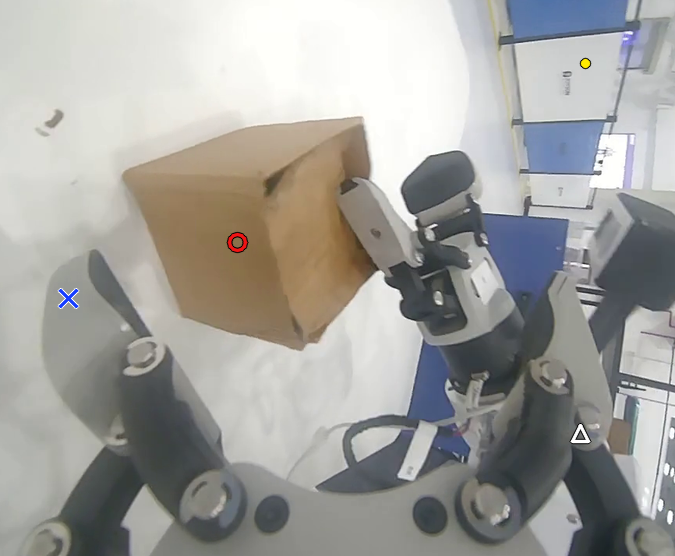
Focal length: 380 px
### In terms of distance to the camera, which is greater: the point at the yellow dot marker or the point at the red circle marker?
the point at the yellow dot marker

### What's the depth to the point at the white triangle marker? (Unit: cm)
8.0 cm

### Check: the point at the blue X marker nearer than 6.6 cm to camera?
nope

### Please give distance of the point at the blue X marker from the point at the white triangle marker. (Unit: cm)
12.1 cm

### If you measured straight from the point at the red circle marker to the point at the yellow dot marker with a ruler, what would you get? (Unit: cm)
446.6 cm

